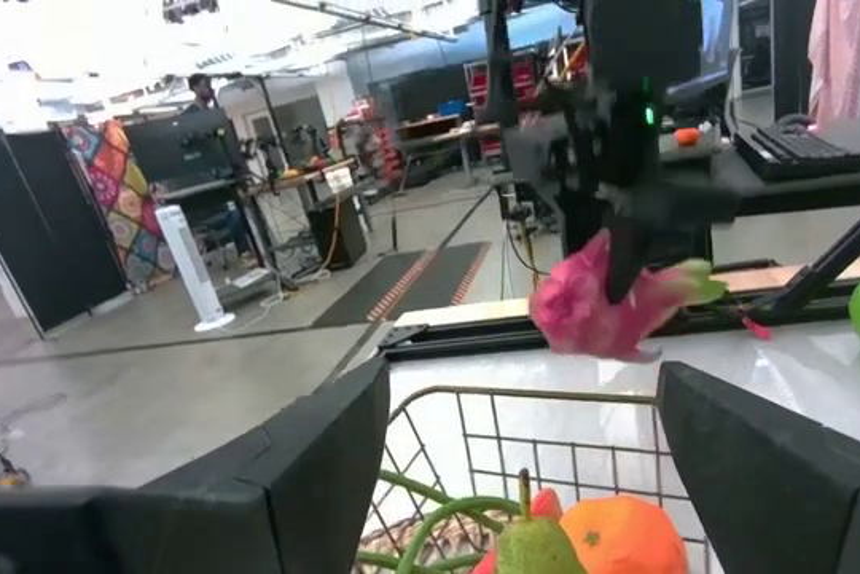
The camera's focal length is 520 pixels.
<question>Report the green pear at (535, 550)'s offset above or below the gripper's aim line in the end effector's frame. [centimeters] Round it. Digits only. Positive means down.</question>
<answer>13</answer>
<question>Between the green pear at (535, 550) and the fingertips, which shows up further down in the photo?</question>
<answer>the green pear at (535, 550)</answer>
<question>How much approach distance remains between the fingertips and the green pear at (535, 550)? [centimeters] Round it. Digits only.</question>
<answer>8</answer>
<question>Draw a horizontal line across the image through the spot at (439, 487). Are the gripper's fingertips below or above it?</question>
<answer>above</answer>
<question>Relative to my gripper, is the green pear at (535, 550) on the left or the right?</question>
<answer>right</answer>
